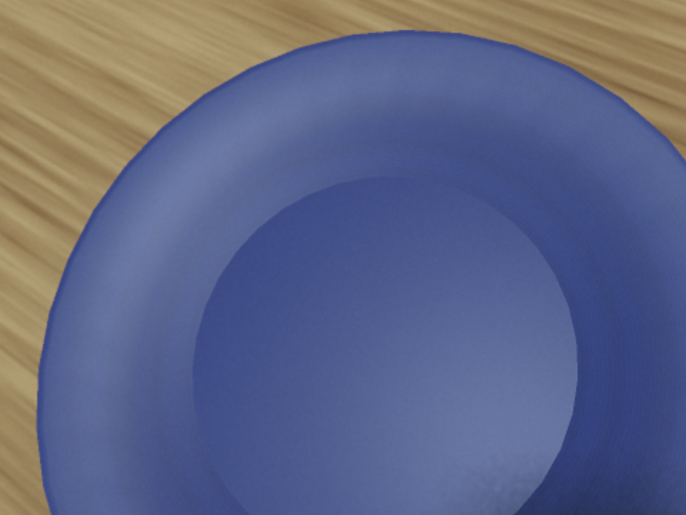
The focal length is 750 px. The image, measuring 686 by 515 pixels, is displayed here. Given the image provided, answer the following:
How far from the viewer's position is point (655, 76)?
0.24 meters

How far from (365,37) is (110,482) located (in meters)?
0.16

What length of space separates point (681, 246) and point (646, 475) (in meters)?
0.06

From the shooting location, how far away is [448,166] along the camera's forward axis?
0.24m

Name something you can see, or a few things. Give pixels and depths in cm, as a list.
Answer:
- plate [402,333]: 23.4 cm

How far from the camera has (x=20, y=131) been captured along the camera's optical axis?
30.1 cm

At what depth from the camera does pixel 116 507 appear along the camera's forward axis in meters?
0.23

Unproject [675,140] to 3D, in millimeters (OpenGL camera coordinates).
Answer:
(104, 37, -236)

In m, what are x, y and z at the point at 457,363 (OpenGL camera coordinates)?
(0.034, -0.032, -0.227)

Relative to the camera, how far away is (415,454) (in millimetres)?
222

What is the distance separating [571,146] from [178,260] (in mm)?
132

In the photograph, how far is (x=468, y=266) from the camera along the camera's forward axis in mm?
236

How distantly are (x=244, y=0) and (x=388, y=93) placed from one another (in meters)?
0.08

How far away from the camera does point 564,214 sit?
229 millimetres

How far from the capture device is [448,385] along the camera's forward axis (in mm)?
226
